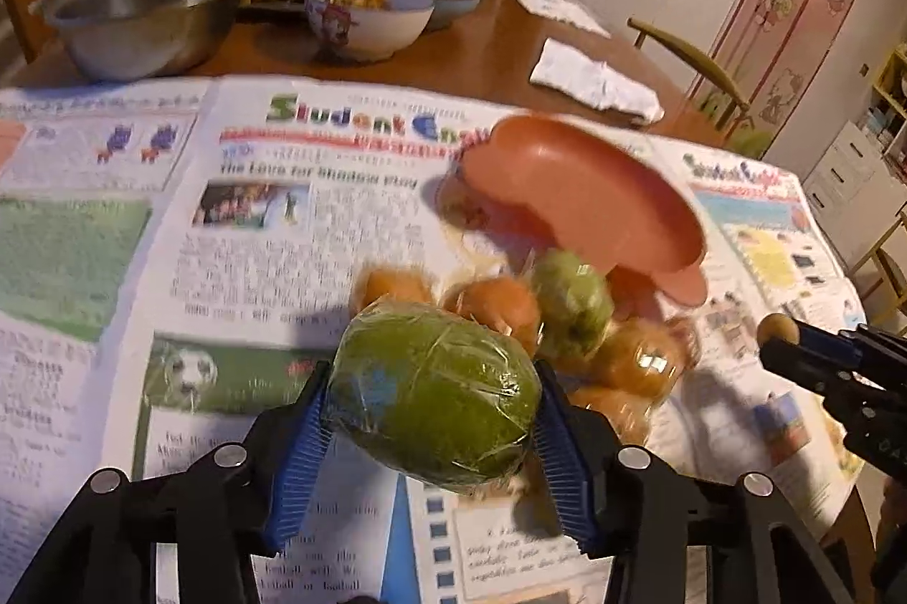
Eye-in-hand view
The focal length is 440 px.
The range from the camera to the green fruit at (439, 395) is 94 mm.
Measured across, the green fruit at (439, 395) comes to 49 mm.
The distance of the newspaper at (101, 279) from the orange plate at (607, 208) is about 301 mm.
